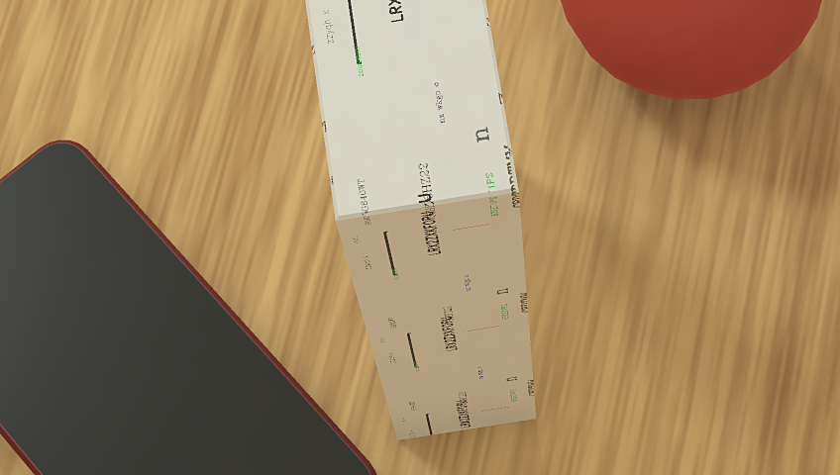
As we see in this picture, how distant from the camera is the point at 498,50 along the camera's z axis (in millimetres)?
699

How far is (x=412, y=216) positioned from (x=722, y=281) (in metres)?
0.193

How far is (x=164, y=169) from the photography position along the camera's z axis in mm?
692

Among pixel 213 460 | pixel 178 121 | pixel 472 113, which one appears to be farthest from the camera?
pixel 178 121

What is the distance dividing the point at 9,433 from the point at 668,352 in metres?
0.198

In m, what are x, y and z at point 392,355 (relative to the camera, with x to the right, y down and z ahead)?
(-0.007, 0.031, 0.583)

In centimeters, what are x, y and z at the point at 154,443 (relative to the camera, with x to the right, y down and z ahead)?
(-7.9, 6.1, 65.0)

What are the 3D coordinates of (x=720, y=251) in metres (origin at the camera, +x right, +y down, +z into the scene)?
(0.091, 0.004, 0.669)

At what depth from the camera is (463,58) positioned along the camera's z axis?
506 millimetres

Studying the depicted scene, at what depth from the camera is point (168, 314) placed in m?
0.665

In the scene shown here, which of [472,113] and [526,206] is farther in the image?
[526,206]

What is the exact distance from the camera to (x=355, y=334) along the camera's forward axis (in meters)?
0.667

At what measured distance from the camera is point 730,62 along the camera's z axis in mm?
640

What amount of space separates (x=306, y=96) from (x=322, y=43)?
0.621 ft

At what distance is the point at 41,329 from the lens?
666mm

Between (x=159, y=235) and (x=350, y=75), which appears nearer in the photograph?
(x=350, y=75)

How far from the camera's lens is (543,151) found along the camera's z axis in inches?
26.98

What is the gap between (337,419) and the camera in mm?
658

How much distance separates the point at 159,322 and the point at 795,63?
21.3 cm

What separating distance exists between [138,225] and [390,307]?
15.2cm

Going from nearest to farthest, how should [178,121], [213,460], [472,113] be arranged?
[472,113]
[213,460]
[178,121]

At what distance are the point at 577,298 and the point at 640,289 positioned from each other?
1.9 cm

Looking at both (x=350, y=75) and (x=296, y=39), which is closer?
(x=350, y=75)
